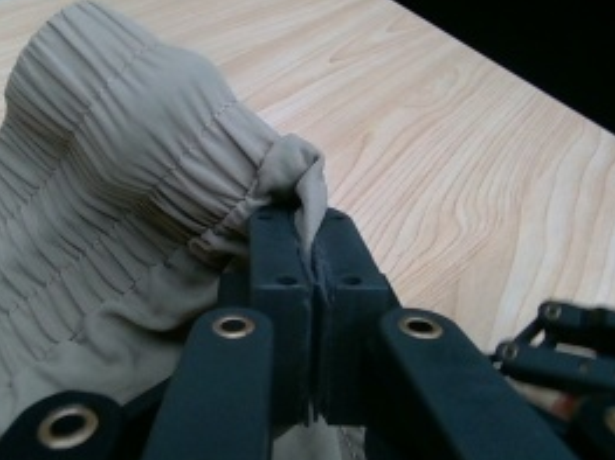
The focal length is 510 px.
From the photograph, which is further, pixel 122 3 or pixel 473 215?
pixel 122 3

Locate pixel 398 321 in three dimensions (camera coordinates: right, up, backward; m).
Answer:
(0.013, -0.013, -0.075)

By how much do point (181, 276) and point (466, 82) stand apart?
1.066ft

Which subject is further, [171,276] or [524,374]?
[524,374]

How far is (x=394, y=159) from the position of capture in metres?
0.319

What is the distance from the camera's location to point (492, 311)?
0.883ft

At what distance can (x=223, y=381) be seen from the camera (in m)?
0.060

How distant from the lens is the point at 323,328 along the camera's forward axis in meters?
0.082

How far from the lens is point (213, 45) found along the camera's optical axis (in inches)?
13.43

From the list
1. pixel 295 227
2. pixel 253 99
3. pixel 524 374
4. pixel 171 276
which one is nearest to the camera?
pixel 295 227

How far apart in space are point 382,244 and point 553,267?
100 millimetres

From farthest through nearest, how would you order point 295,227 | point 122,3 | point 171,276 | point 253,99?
point 122,3
point 253,99
point 171,276
point 295,227

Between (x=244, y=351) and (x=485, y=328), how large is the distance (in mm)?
220

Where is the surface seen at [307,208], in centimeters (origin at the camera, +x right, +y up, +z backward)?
(0.0, 0.4, -10.3)

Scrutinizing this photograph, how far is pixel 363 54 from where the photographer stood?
14.95 inches

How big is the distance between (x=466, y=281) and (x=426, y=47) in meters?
0.216

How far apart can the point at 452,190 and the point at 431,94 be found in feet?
0.300

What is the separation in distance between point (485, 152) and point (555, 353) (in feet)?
0.600

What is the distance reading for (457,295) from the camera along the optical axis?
27.0cm

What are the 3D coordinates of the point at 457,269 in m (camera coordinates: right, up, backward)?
(0.078, -0.021, -0.279)

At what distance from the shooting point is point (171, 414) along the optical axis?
0.055m

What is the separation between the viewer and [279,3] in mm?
393

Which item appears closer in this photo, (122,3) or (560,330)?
(560,330)
